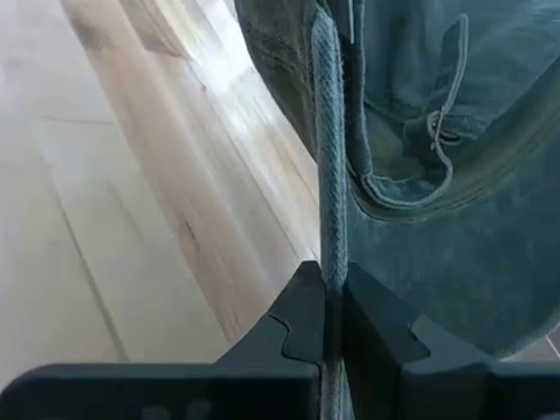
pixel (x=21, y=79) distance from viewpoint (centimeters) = 18
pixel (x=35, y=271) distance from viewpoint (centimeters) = 14
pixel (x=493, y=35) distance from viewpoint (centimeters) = 16
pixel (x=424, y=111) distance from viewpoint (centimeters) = 16
